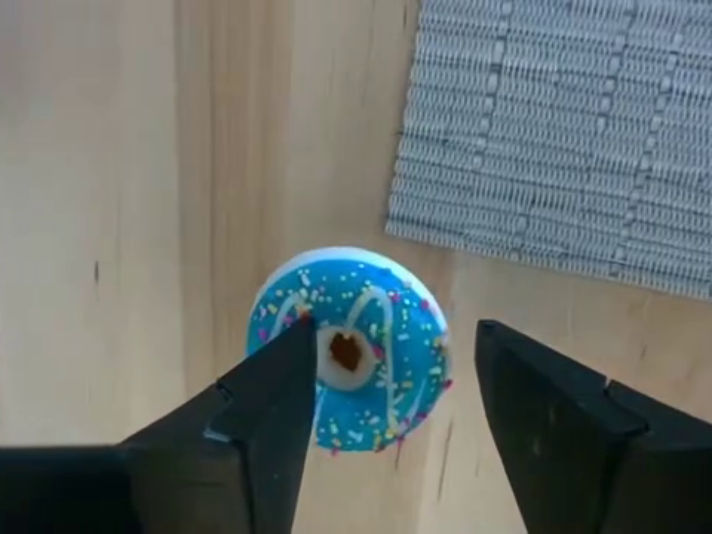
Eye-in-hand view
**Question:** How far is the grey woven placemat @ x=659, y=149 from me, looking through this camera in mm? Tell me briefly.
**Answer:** 104 millimeters.

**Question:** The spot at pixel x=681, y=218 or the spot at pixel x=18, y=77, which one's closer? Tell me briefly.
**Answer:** The spot at pixel x=681, y=218 is closer to the camera.

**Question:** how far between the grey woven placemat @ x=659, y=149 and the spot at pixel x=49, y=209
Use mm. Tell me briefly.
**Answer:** Straight line: 157 millimeters.

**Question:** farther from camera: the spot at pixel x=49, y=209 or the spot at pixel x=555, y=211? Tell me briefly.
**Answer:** My answer is the spot at pixel x=49, y=209.

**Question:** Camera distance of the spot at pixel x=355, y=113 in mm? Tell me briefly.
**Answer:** Roughly 115 millimeters from the viewpoint.

